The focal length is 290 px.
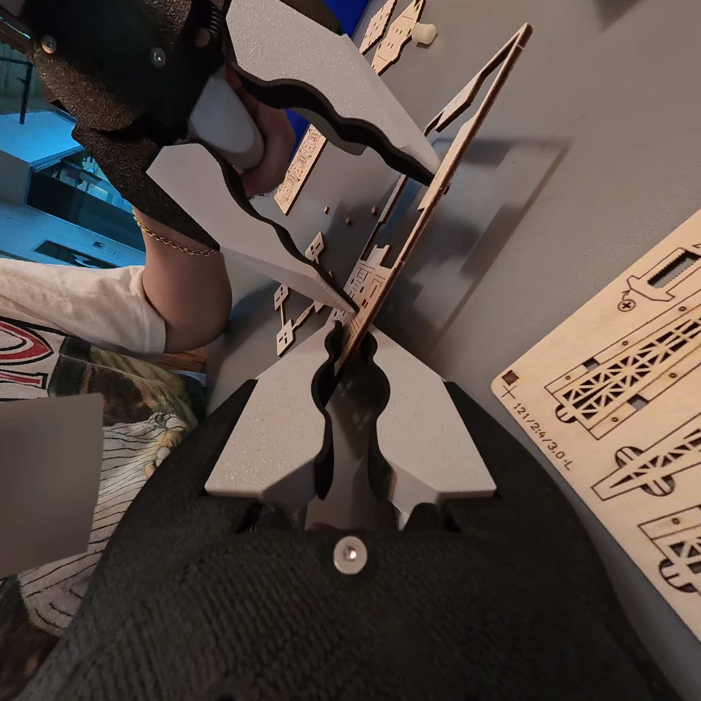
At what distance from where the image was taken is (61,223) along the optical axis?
412.5cm

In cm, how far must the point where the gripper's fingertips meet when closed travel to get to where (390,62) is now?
26.1

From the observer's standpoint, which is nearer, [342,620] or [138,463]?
[342,620]

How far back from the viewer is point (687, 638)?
6.3cm

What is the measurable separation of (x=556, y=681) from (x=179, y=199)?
16.7 cm

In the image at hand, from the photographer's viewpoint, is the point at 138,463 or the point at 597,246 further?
the point at 138,463

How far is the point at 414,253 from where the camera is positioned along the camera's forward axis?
16.5 centimetres

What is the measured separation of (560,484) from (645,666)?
0.050 metres

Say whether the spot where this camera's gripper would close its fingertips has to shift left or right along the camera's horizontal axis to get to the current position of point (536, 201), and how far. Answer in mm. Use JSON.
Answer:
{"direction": "right", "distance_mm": 75}

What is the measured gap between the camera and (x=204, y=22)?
11.1cm

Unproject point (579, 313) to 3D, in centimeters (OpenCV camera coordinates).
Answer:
(7.3, -1.2, 9.4)

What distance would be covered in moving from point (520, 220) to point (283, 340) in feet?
0.639

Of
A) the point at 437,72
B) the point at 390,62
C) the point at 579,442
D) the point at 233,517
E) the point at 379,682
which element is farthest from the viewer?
the point at 390,62

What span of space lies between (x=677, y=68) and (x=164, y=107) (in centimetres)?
18.0

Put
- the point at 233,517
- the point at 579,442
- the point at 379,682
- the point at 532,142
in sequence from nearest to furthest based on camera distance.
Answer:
the point at 379,682, the point at 233,517, the point at 579,442, the point at 532,142

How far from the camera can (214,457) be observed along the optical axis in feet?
0.229

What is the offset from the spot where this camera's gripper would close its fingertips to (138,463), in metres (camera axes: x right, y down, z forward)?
(-0.191, 0.116, 0.112)

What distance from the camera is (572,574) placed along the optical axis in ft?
0.167

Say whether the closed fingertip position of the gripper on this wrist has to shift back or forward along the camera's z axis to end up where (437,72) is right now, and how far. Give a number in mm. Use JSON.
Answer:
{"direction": "forward", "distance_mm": 48}

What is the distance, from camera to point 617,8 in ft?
0.380

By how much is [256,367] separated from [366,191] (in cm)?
18.9

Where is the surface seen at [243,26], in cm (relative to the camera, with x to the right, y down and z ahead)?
(-3.9, -11.7, 10.7)

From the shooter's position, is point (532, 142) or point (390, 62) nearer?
point (532, 142)

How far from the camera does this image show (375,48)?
0.979ft

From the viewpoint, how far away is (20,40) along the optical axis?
2.980m

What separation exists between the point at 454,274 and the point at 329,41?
10.0 centimetres

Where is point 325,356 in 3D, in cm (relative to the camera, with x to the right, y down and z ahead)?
(-0.9, 0.2, 10.5)
